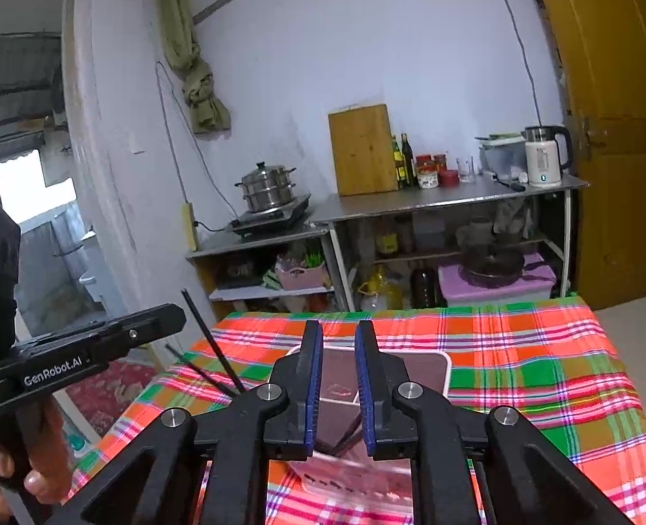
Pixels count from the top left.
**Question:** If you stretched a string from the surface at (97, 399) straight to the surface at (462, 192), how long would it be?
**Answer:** About 237.5 cm apart.

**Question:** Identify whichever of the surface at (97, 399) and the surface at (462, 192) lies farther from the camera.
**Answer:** Looks like the surface at (97, 399).

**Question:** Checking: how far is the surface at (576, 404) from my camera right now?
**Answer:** Depth: 24.3 cm.

